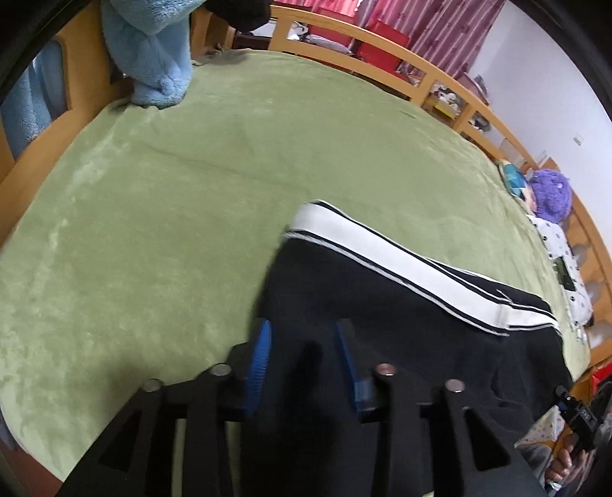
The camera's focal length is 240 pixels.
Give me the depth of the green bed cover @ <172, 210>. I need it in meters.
0.20 m

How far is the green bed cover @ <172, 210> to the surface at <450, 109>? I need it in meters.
2.02 m

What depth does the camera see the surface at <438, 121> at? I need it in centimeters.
80 cm

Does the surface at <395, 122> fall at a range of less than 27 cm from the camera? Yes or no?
No

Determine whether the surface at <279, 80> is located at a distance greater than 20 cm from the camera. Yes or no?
Yes

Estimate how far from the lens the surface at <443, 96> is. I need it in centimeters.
123 cm

